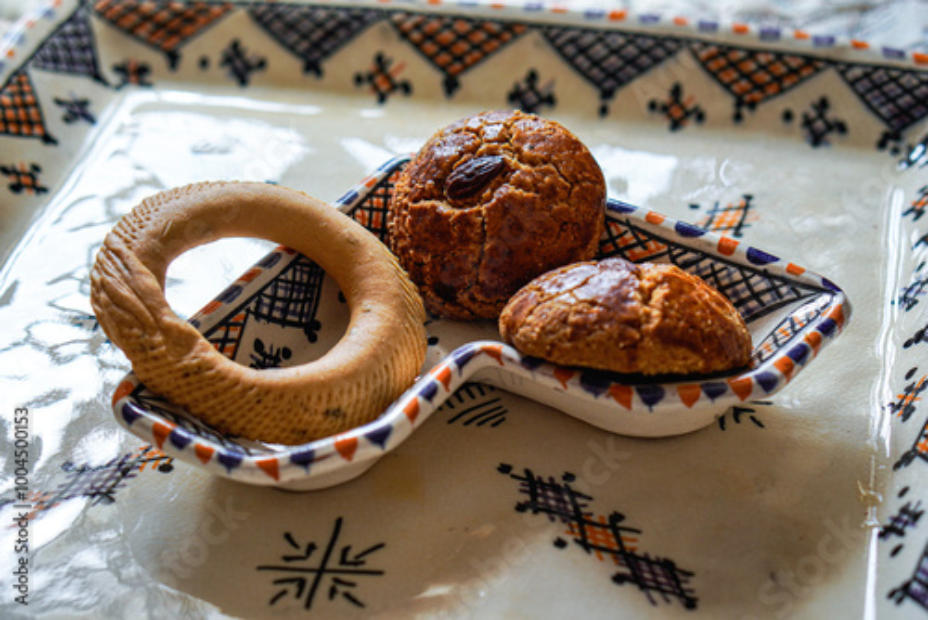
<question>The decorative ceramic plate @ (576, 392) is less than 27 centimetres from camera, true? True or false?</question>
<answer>false</answer>
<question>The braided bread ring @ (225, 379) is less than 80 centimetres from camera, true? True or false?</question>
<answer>true</answer>
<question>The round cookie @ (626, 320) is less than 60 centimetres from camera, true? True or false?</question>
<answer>true</answer>
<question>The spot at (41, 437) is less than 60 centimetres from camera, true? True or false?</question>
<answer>true</answer>
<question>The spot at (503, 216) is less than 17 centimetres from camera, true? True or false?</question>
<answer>false</answer>
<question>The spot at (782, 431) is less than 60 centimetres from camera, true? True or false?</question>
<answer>true</answer>
